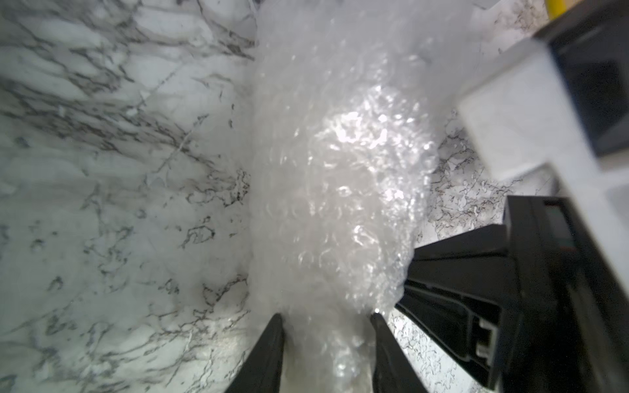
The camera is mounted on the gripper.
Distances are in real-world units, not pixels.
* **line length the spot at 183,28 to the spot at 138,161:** 6.5cm
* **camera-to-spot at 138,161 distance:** 10.3cm
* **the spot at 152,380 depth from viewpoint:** 10.8cm
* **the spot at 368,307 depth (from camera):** 9.2cm
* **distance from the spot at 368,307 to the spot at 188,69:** 13.5cm
